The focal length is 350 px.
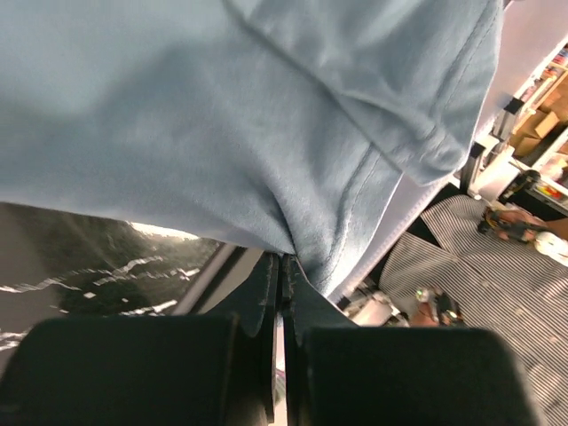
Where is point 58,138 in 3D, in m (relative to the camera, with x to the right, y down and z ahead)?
(-0.087, -0.030, 0.130)

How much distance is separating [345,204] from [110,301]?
6.51 inches

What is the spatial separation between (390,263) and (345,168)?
0.920m

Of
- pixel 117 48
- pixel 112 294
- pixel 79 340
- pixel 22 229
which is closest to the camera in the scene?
pixel 79 340

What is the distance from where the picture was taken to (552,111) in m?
3.187

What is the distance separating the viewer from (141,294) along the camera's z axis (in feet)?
0.786

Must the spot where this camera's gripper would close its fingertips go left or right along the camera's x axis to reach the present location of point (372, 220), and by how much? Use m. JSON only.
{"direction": "right", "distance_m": 0.041}

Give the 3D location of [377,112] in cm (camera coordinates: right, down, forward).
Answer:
(4.1, -4.6, 15.4)

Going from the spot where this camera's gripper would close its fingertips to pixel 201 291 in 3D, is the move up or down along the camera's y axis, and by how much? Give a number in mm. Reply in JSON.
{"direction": "down", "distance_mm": 46}

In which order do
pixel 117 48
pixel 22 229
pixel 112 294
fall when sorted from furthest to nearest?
pixel 112 294 → pixel 22 229 → pixel 117 48

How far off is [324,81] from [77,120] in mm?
102

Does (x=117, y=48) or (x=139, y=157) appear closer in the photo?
(x=117, y=48)

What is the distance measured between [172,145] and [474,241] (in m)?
0.930

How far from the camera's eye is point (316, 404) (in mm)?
30

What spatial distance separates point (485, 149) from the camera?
71.4 cm

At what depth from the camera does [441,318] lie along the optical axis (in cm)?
85.2

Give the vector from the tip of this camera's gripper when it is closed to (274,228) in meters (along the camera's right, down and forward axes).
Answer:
(-0.003, -0.014, 0.004)

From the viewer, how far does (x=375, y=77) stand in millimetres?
151

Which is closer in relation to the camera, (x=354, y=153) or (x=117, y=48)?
(x=117, y=48)

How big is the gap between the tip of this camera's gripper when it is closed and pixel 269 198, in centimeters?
2.9

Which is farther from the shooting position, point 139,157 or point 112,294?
point 112,294

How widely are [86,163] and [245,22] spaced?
87 mm

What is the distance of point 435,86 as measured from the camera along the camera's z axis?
147 mm

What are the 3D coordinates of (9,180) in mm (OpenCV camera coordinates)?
(-103, -13, 127)

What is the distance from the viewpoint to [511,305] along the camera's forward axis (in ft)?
2.660

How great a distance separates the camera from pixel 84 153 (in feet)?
0.453
